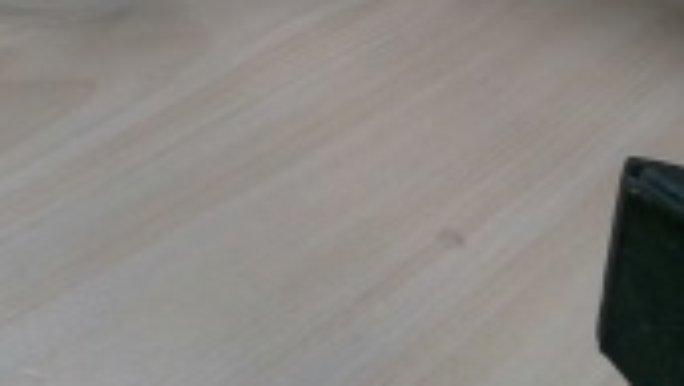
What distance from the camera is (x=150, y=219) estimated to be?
0.609 feet

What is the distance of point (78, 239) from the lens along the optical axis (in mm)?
176

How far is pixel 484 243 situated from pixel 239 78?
0.246 feet

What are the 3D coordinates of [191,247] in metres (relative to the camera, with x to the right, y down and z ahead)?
(-0.032, 0.011, 0.183)

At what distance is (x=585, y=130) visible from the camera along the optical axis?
0.846 feet

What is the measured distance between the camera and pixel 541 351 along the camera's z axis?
0.193 meters

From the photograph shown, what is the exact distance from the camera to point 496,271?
0.206m

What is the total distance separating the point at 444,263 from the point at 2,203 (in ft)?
0.322

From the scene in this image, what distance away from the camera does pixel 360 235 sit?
0.661 ft

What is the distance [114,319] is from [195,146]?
55 millimetres

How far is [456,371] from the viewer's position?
0.596ft

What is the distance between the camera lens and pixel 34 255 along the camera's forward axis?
169 millimetres

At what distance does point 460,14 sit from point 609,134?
0.061 metres

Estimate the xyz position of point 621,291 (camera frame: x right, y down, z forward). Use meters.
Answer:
(0.029, 0.010, 0.101)

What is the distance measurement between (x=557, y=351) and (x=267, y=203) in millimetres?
69

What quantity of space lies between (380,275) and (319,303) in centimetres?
1.7

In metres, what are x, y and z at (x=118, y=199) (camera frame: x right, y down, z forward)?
(-0.049, 0.001, 0.187)

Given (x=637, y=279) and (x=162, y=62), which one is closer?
(x=637, y=279)

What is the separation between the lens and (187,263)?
0.591ft
